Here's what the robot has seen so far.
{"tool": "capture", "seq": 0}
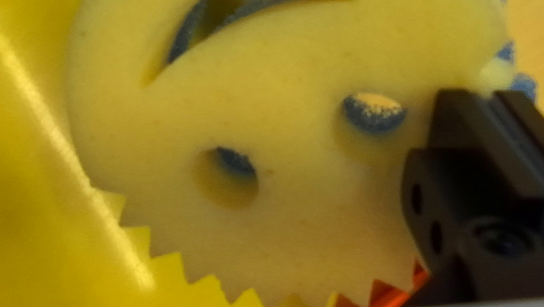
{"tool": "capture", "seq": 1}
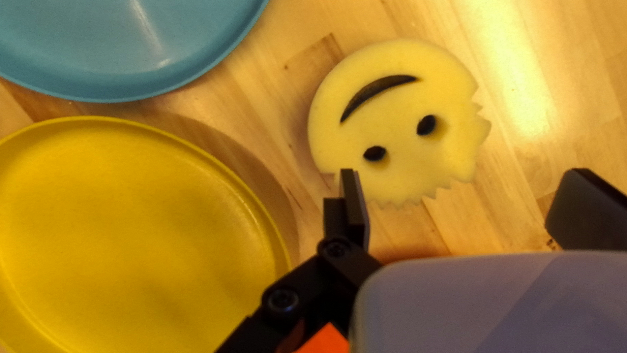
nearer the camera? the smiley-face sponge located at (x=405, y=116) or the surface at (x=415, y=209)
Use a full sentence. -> The smiley-face sponge located at (x=405, y=116) and the surface at (x=415, y=209) differ in depth, and the closer of them is the smiley-face sponge located at (x=405, y=116).
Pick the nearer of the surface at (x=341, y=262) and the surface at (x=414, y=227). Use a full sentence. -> For the surface at (x=341, y=262) versus the surface at (x=414, y=227), closer to the camera is the surface at (x=341, y=262).
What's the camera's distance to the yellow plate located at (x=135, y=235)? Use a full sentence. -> The yellow plate located at (x=135, y=235) sits 0.269 m from the camera.
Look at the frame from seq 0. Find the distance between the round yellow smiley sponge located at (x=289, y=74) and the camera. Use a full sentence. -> The z-distance from the camera to the round yellow smiley sponge located at (x=289, y=74) is 0.153 m.
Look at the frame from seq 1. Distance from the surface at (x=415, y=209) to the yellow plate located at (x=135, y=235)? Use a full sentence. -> A straight line from the yellow plate located at (x=135, y=235) to the surface at (x=415, y=209) would be 0.215 m long.
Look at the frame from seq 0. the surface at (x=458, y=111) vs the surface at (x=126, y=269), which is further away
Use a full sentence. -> Between the surface at (x=458, y=111) and the surface at (x=126, y=269), the more distant from the lens is the surface at (x=126, y=269).
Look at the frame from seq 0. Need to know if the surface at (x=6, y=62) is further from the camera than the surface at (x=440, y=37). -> yes
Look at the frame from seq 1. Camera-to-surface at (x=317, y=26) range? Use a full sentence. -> The camera depth at the surface at (x=317, y=26) is 0.223 m.
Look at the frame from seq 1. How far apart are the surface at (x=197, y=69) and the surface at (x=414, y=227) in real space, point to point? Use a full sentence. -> The distance separating the surface at (x=197, y=69) and the surface at (x=414, y=227) is roughly 0.187 m.
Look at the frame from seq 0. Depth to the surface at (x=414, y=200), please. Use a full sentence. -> Seen from the camera, the surface at (x=414, y=200) lies at a depth of 0.151 m.
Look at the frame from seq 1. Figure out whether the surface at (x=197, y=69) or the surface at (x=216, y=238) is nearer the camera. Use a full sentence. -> Of the surface at (x=216, y=238) and the surface at (x=197, y=69), the shallower in depth is the surface at (x=197, y=69).
